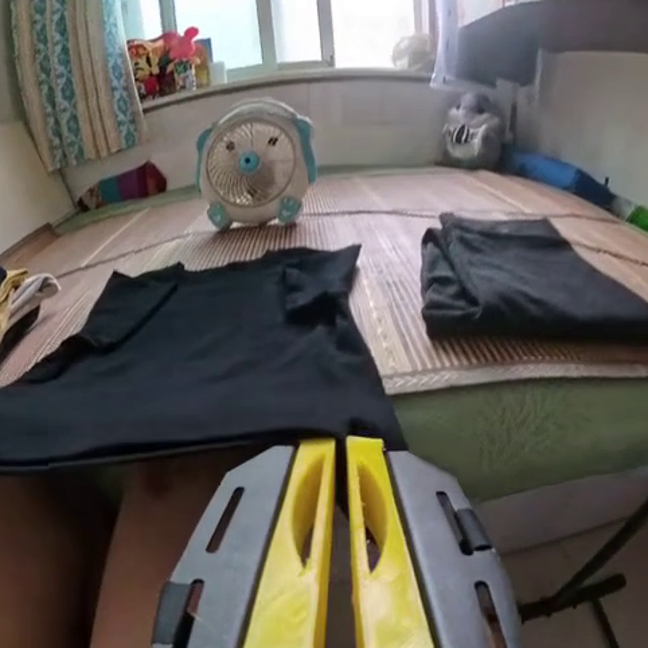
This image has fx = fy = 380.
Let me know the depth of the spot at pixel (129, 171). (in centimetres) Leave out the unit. 193.7
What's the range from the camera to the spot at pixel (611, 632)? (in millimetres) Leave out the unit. 471
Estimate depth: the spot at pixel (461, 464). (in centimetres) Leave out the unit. 39.5
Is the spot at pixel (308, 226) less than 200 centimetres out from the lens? Yes.
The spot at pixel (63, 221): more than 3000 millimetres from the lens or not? No.
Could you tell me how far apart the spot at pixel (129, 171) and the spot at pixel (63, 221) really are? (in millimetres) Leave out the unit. 436
